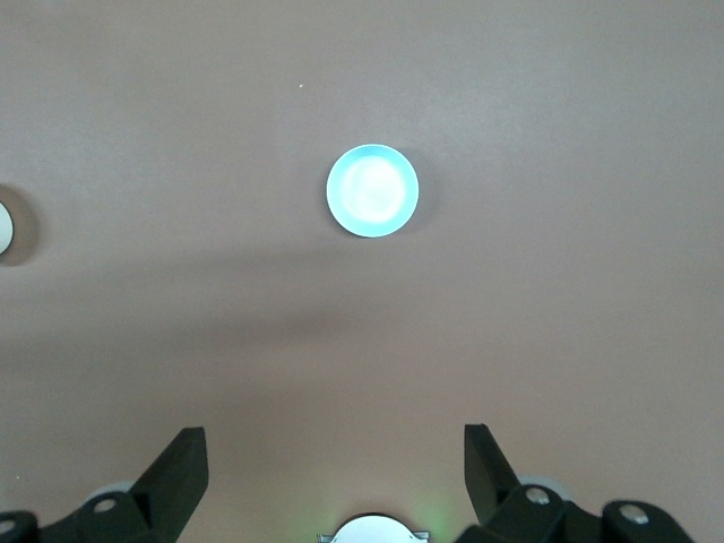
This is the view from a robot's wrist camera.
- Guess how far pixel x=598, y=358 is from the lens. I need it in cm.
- I'd say 65.4 cm.
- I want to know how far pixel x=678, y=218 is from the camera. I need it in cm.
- The depth is 60.6 cm.
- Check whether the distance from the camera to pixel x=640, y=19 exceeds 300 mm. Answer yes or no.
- Yes.
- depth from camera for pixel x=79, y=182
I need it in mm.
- It's roughly 626 mm from the lens.
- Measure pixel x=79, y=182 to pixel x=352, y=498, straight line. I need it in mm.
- Estimated: 645 mm.
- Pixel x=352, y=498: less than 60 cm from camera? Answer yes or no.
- No.
